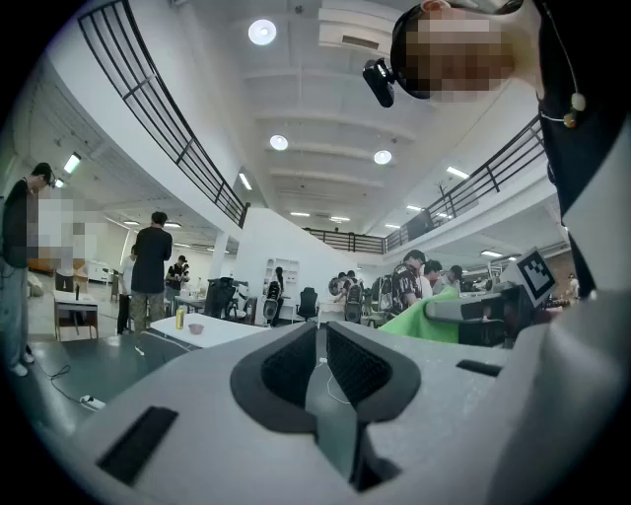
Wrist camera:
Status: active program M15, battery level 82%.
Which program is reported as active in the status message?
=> Program M15
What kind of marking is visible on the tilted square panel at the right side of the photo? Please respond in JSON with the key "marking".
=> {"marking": "black-and-white fiducial marker"}
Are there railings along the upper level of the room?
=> Yes, there are dark railings along the upper level.
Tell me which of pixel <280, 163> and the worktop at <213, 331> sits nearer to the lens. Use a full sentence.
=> Looking at pixel <280, 163> and the worktop at <213, 331>, what sits nearer the lens is the worktop at <213, 331>.
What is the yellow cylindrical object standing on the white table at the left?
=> A drink can
